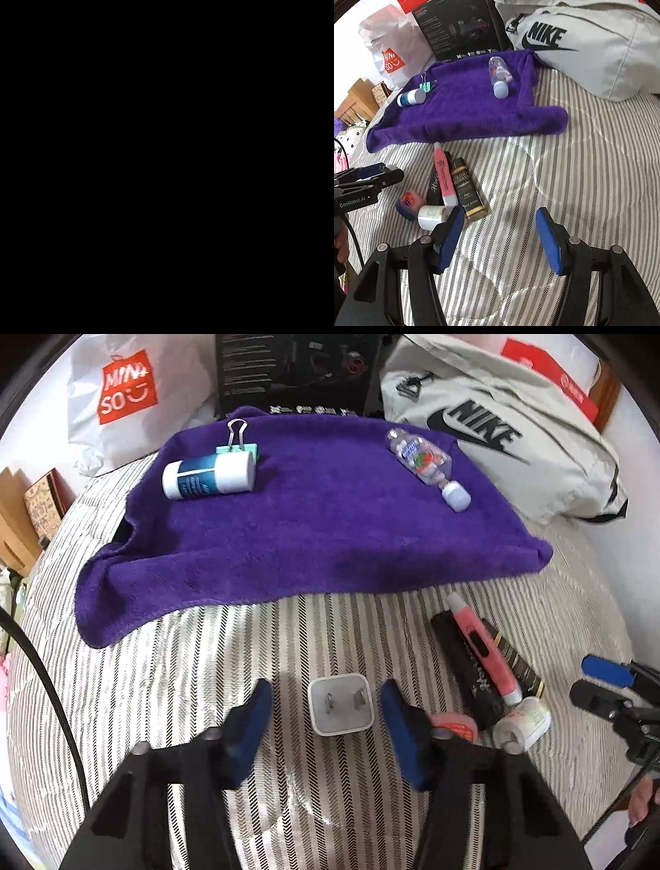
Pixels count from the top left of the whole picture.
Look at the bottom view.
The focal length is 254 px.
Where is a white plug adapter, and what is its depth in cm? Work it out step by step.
Location: (342, 708)
Endpoints: (309, 709), (372, 700)
Size in pixels = √((372 - 309)² + (709 - 700)²) = 64 px
Actual size ≈ 3.3 cm
Depth = focal length × actual size / size in pixels = 254 × 3.3 / 64 = 13.1 cm
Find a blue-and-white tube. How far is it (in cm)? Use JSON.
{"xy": [208, 475], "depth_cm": 15.7}
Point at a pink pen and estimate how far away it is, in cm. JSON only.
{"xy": [485, 649], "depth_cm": 12.9}
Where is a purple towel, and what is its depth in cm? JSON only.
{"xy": [313, 532], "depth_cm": 17.2}
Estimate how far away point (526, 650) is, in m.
0.154
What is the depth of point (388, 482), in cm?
21.0
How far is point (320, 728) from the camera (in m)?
0.121
